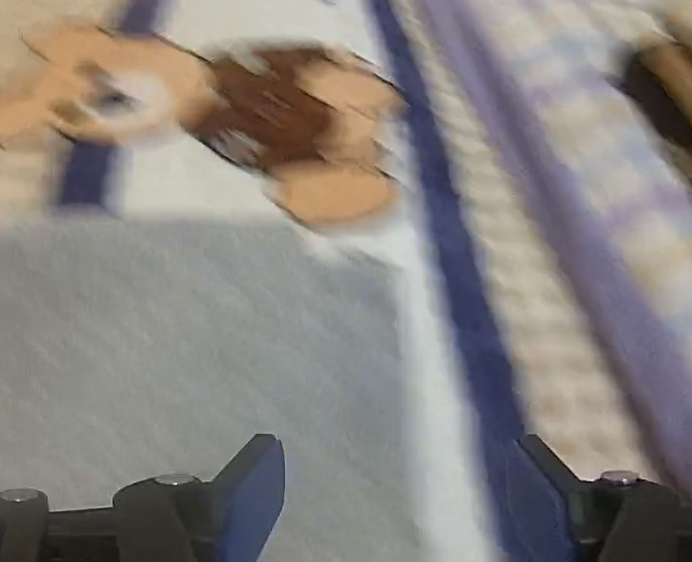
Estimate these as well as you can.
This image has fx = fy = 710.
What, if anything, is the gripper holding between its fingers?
The gripper isn't holding anything; its fingers are open and empty.
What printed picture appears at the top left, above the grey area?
A brown and tan cartoon figure
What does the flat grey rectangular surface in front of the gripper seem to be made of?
It seems to be made of fabric.
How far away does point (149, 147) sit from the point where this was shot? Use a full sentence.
Along the camera's viewing axis, point (149, 147) is 34cm out.
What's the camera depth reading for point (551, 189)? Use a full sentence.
From the viewpoint of this photo, point (551, 189) is 36cm away.
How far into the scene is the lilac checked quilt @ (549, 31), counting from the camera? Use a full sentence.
The image puts the lilac checked quilt @ (549, 31) at a depth of 41cm.
